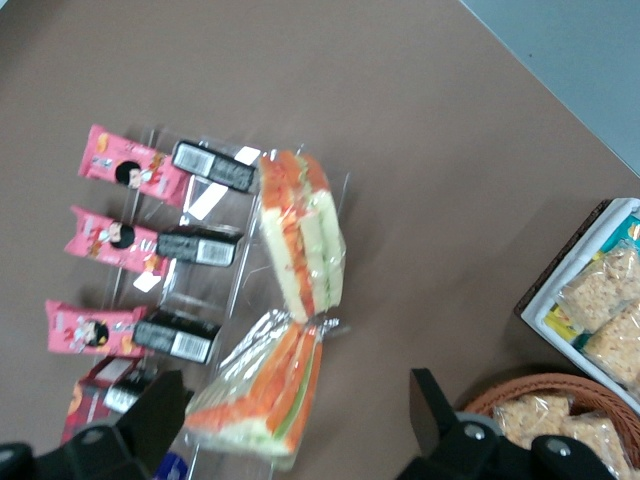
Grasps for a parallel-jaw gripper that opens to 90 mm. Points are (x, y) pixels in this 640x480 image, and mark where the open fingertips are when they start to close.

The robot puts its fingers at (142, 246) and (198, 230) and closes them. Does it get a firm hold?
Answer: No

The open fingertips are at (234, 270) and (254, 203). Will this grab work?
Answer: No

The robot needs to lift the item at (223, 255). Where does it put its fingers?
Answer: [[201, 270], [207, 219]]

